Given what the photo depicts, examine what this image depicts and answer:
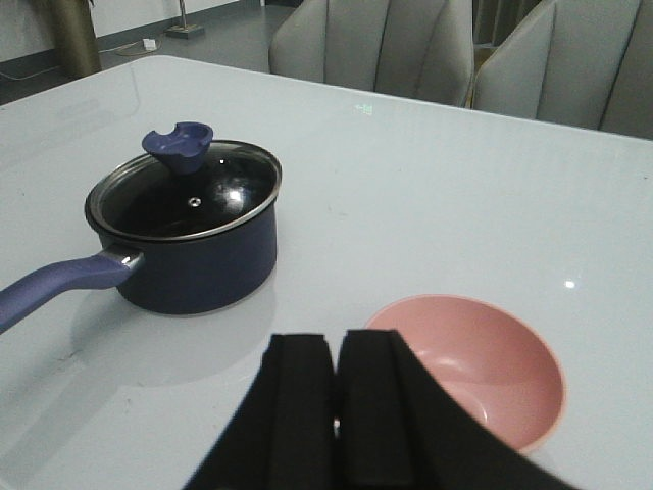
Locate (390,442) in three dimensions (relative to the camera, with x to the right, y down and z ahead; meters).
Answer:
(0.011, 0.034, 0.081)

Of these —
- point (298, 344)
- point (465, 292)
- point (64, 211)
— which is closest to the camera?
point (298, 344)

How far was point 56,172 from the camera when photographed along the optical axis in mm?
681

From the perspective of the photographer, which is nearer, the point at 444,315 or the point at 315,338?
the point at 315,338

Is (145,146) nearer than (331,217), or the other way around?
(145,146)

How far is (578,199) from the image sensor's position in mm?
621

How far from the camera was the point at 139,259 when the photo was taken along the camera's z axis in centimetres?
39.9

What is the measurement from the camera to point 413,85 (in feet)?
3.852

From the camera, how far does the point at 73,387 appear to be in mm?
386

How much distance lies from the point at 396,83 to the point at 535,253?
0.781 meters

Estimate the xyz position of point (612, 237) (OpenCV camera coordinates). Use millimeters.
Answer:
(317, 4, 555)

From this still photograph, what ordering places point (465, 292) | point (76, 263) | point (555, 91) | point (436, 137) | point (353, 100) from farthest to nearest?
point (555, 91) → point (353, 100) → point (436, 137) → point (465, 292) → point (76, 263)

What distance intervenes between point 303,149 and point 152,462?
0.498 metres

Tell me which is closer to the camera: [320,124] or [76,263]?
[76,263]

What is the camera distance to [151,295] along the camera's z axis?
433mm

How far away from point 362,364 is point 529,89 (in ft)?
3.543

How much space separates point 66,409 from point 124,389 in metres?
0.041

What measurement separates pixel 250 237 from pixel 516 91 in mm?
819

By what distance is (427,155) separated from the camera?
0.723 metres

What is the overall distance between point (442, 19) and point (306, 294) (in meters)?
0.849

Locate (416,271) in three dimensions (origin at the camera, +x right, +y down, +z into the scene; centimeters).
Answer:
(9.4, 3.8, 50.5)

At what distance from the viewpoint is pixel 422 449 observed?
7.5cm

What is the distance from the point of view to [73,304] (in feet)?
1.515
